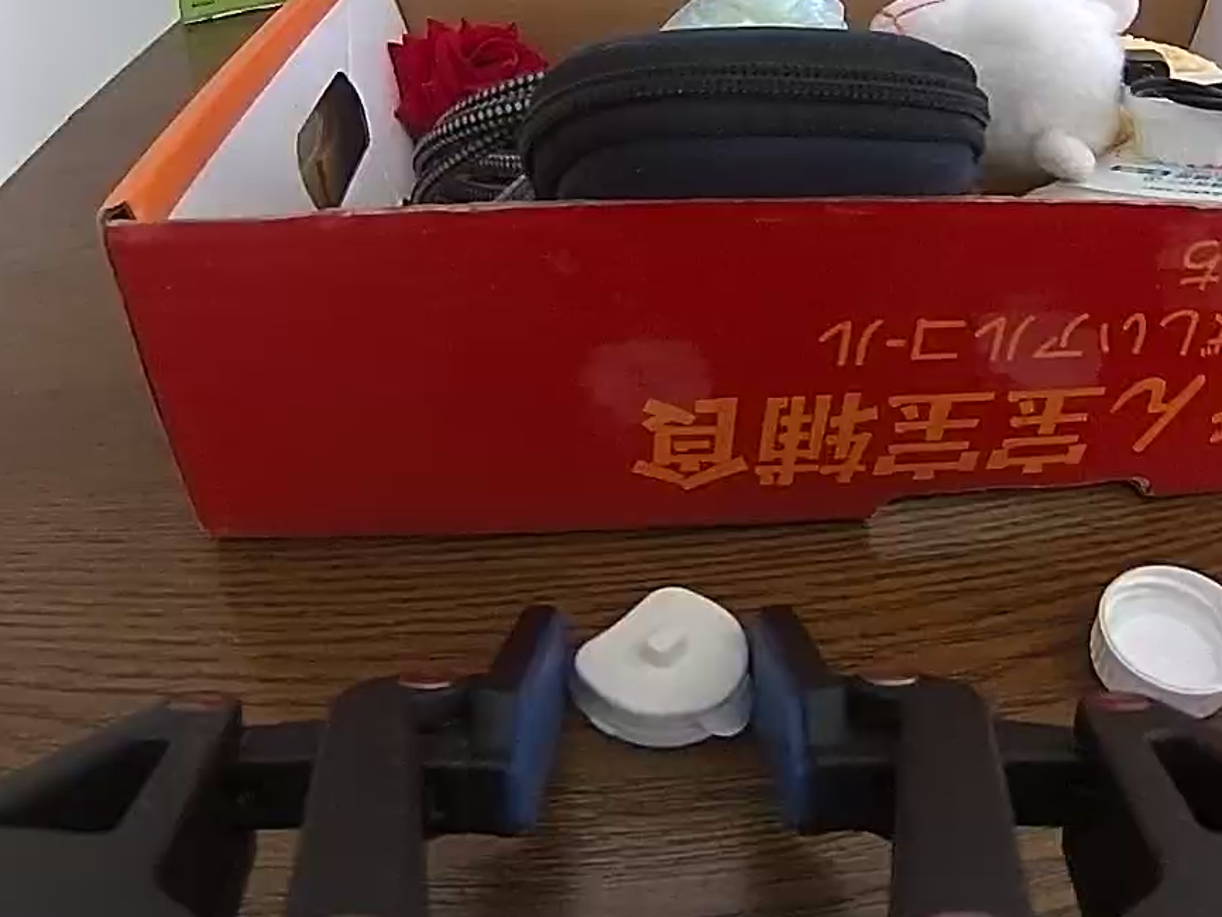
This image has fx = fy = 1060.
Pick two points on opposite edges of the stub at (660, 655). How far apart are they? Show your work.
Actual size ≈ 2.5 cm
Opposite edges: (660, 590), (660, 748)
Size in pixels = 748 - 590 = 158 px
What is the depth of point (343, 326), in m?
0.163
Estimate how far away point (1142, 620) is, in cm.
16.6
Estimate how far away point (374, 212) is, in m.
0.151
